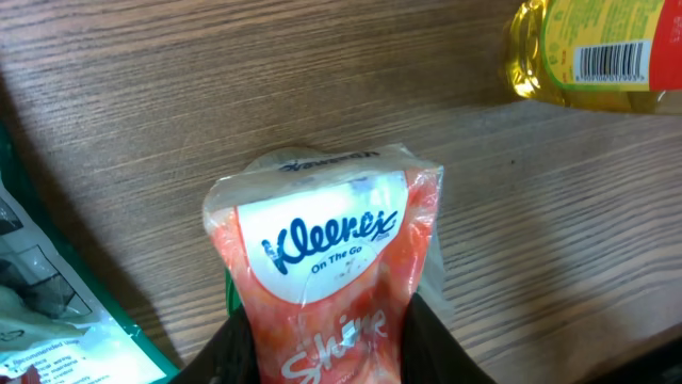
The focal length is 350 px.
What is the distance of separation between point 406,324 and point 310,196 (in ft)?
0.119

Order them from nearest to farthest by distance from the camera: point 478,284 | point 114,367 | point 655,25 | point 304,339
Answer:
point 304,339 < point 655,25 < point 114,367 < point 478,284

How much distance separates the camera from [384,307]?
0.079m

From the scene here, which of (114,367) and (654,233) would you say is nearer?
(114,367)

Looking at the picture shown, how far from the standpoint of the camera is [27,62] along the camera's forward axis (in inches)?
5.45

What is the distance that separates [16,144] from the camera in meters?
0.145

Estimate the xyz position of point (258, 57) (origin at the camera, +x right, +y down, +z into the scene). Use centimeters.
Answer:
(-3.9, -6.4, 16.1)

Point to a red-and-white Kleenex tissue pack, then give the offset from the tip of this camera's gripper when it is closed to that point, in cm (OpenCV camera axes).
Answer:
(330, 245), offset (-0.1, -2.3, -2.4)

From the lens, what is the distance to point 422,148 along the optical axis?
0.199m

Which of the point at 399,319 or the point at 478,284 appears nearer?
the point at 399,319

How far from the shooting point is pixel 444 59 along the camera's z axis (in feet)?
0.613

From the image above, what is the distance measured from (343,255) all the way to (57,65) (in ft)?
0.496

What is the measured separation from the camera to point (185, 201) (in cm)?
17.2

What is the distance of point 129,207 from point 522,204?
0.234 metres

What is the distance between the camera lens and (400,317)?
3.13 inches

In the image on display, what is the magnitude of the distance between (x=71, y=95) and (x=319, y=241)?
0.143 meters

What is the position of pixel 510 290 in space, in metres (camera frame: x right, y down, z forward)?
(0.125, 0.072, 0.254)

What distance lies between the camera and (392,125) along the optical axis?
190 millimetres
